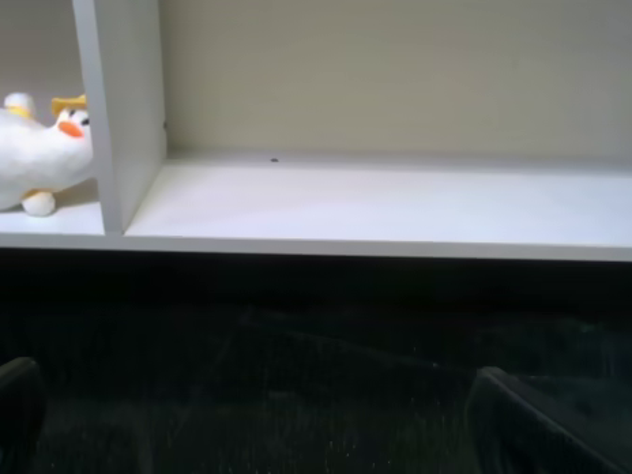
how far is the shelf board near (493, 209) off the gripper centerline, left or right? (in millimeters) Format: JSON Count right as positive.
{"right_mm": 185}
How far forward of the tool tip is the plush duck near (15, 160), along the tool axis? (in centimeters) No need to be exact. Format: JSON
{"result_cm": 22}
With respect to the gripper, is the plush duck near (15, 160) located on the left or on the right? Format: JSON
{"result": "left"}
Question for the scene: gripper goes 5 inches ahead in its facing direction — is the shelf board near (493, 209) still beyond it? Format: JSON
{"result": true}
